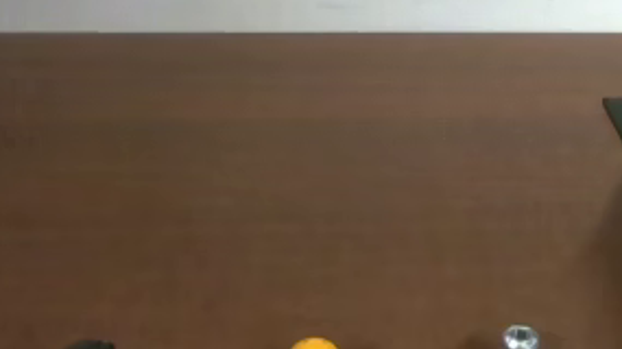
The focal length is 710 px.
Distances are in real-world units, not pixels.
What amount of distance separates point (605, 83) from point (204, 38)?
13.54 inches

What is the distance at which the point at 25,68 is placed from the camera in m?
0.602

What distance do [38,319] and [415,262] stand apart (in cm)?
18.2

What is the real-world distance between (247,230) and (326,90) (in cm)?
17.0

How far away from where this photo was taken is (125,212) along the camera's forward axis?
1.436 ft

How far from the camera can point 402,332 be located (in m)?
0.339

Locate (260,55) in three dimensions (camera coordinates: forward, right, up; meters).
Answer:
(0.607, -0.039, 0.100)

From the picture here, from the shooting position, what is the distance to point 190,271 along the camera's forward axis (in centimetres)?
39.1

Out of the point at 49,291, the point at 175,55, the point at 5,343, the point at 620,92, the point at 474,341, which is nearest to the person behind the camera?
the point at 474,341

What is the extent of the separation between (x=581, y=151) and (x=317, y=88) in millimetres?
208

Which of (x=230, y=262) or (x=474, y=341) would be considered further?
(x=230, y=262)

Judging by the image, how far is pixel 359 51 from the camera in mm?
602

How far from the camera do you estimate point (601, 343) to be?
12.54 inches

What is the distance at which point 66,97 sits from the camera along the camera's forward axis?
21.96 inches

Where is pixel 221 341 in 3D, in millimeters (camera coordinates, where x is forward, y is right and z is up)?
(348, -38, -76)

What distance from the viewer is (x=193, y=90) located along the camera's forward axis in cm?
56.0

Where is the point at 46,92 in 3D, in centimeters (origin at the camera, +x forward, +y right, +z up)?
(56.6, -18.7, 6.1)

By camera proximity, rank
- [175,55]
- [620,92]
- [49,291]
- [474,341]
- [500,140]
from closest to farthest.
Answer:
[474,341] < [49,291] < [500,140] < [620,92] < [175,55]

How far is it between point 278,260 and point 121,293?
0.077 m

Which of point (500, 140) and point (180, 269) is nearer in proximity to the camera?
point (180, 269)

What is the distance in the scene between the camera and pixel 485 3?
23.78 inches

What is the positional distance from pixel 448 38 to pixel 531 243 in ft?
0.927

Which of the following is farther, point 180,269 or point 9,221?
point 9,221
